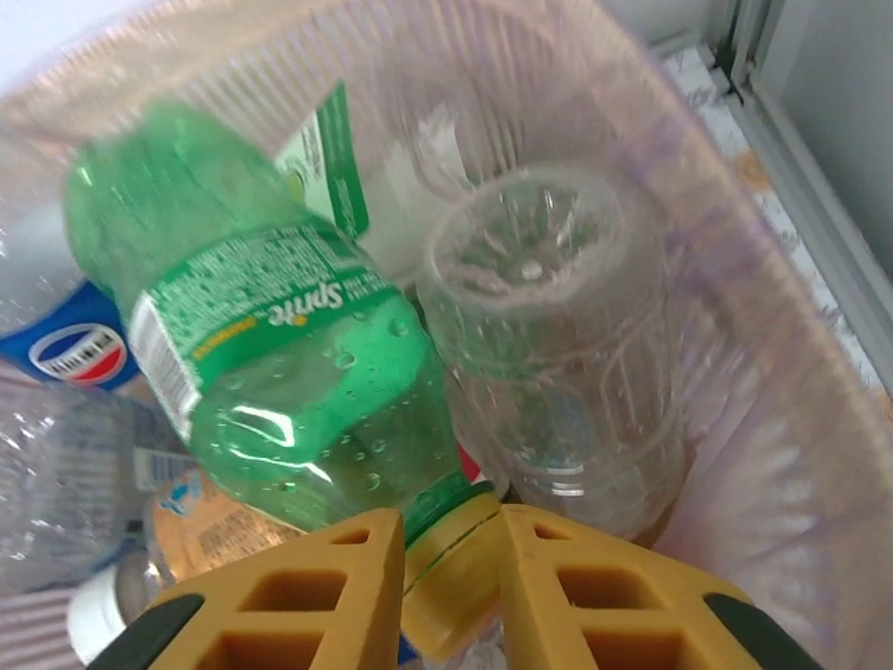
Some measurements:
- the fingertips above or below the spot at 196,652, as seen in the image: above
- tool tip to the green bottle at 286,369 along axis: 2.5 centimeters
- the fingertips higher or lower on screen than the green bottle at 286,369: lower
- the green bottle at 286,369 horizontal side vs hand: left
